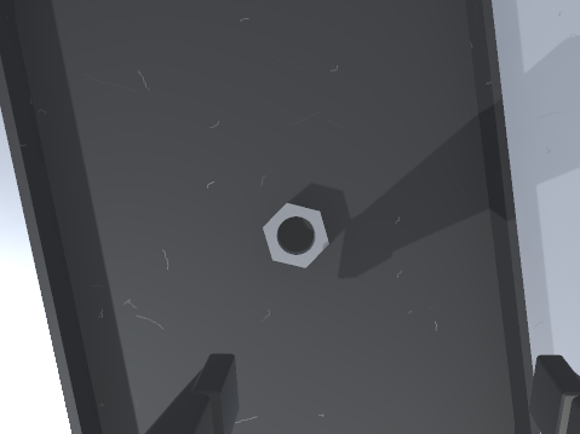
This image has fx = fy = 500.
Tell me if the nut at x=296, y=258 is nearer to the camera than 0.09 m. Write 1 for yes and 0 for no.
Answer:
0
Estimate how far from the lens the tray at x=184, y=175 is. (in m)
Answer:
0.175 m
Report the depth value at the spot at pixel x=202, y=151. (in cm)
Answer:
17.5 cm
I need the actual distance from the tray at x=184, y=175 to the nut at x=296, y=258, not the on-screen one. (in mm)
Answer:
47 mm
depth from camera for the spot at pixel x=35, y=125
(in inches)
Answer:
6.8 in
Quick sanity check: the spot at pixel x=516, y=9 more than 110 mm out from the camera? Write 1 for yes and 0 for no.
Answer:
1
